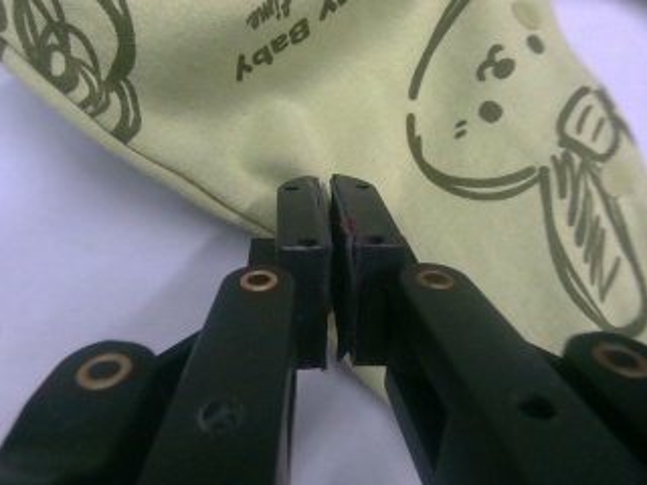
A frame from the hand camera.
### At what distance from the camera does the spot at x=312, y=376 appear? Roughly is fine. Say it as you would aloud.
Ten centimetres.

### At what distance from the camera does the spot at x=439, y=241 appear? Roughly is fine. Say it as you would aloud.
Twelve centimetres.

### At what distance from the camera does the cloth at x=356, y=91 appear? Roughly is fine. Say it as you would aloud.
Twelve centimetres.

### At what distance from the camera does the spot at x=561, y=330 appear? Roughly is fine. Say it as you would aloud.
Thirteen centimetres.

